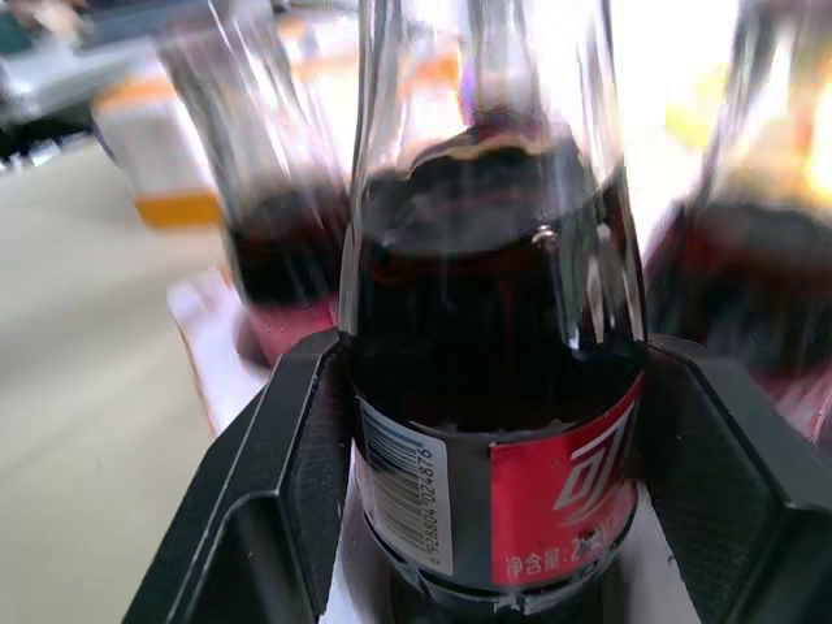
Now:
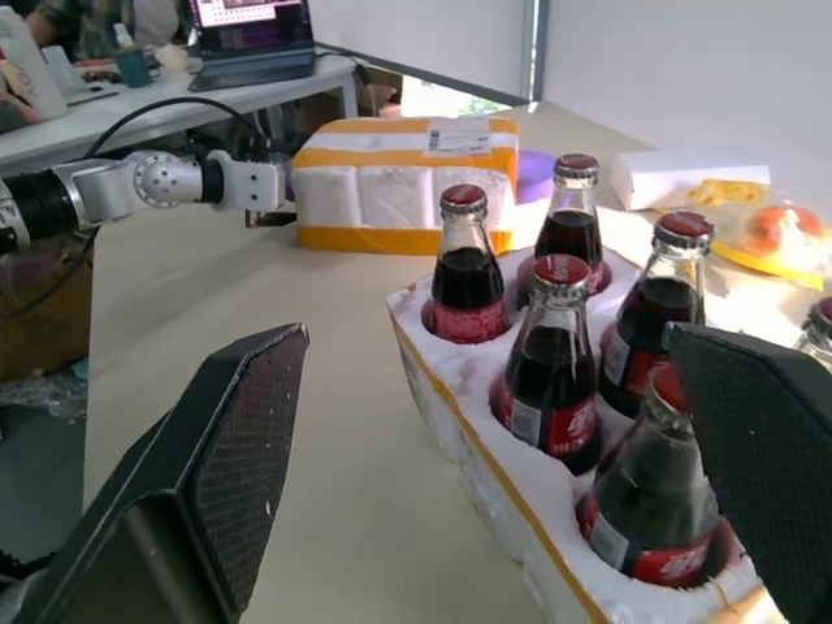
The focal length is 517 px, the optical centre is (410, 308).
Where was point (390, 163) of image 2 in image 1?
hidden
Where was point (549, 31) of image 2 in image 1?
out of view
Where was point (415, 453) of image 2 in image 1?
hidden
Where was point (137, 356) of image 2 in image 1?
out of view
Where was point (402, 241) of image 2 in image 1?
hidden
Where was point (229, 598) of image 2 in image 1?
on the gripper
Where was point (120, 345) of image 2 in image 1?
out of view
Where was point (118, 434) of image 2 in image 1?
out of view
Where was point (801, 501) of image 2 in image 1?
on the gripper
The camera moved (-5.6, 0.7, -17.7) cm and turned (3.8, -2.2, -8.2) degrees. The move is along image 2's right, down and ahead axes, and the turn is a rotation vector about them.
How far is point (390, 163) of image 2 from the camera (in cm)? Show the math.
Match in image 1: hidden, so can't triangulate
Depth ≈ 52.3 cm
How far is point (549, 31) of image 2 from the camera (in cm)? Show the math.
Match in image 1: out of view, so can't triangulate
Depth ≈ 91.0 cm
